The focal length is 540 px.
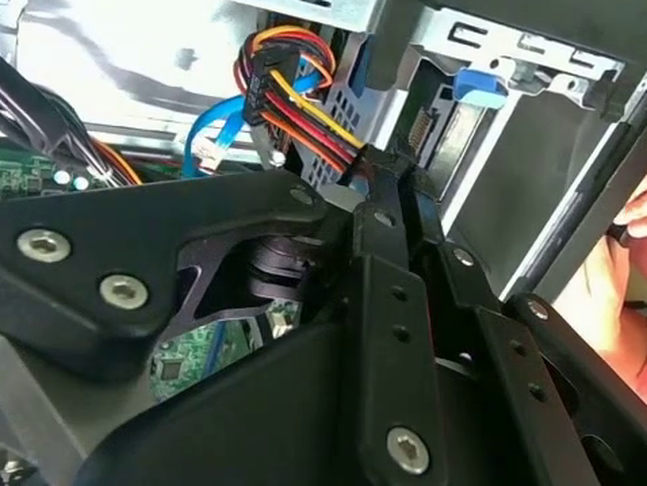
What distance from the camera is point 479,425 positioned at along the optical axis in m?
0.08

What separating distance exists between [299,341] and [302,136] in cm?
8.6

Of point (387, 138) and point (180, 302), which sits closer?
point (180, 302)

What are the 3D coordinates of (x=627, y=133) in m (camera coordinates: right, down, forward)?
(0.111, -0.040, 0.188)

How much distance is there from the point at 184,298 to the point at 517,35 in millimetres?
117

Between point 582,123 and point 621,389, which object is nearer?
point 621,389

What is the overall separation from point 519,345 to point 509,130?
0.612 ft

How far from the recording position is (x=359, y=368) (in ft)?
0.25

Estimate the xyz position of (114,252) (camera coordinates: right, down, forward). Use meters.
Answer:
(-0.030, 0.001, 0.079)

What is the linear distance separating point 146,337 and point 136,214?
24mm

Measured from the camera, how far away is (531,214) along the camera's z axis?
244 mm

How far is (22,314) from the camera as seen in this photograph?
0.07 m

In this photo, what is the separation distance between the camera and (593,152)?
193 millimetres

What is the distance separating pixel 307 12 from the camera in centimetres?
12.6

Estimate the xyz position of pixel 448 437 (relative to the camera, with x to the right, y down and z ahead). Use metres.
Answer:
(0.018, 0.029, 0.079)

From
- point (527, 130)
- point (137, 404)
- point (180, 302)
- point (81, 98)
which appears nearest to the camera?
point (137, 404)

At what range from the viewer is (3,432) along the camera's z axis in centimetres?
8.2

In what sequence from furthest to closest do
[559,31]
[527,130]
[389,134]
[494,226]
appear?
[494,226]
[527,130]
[389,134]
[559,31]

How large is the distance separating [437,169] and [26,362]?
5.99 inches

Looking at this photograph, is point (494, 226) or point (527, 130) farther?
point (494, 226)

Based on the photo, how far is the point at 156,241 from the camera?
3.35 inches

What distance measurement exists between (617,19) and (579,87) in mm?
34

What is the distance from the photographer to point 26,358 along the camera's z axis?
0.07 m
